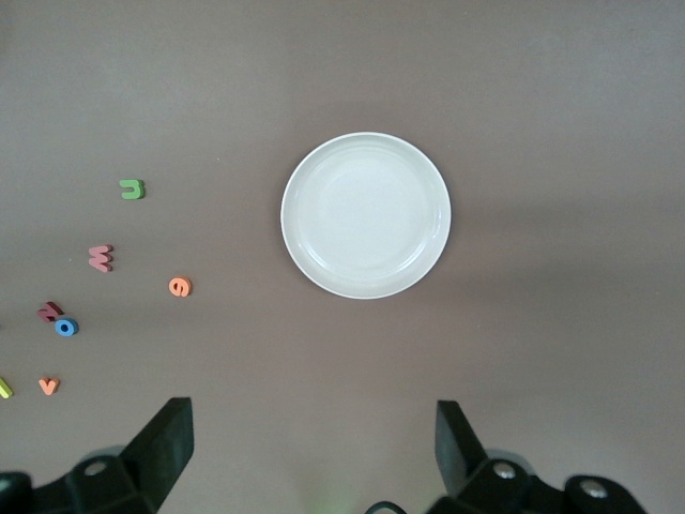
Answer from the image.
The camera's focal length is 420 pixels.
For my depth test, please say which of the point at (x=363, y=339) and the point at (x=435, y=73) is the farther object.
Answer: The point at (x=363, y=339), by depth.
Using depth, how far is the point at (x=253, y=465) from the point at (x=435, y=73)?
Answer: It comes to 593 millimetres.
depth from camera for the point at (x=389, y=73)
Answer: I'd say 461 millimetres.
Give me the range from the camera to the point at (x=253, y=465).
Answer: It's about 620 millimetres away.
Depth reading at the point at (x=239, y=140)?
Answer: The depth is 486 millimetres.
How far does the camera sit from the point at (x=654, y=342)?
Answer: That's 543 millimetres.
what depth is the point at (x=112, y=306) at
Answer: Maybe 551 millimetres.
How far is the point at (x=389, y=73) away from the point at (x=654, y=342)?
Answer: Around 487 millimetres.
